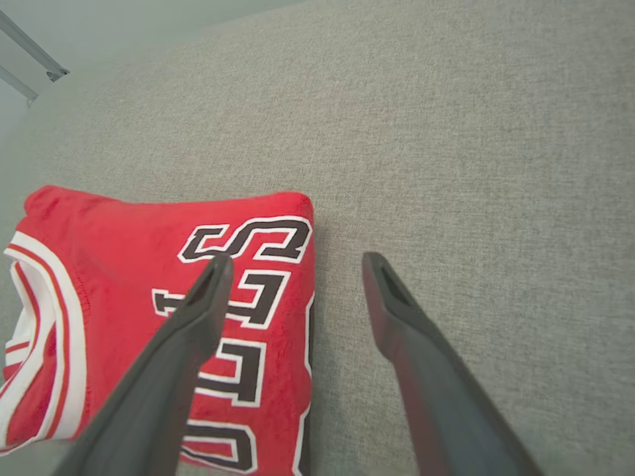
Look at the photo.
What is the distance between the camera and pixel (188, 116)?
The depth is 28.2 cm.
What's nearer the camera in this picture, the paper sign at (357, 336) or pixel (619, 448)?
This image doesn't seem to have a paper sign in it.
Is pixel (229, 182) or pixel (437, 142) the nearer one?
Pixel (437, 142) is nearer.
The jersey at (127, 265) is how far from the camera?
The camera is 16.3 cm from the jersey at (127, 265).
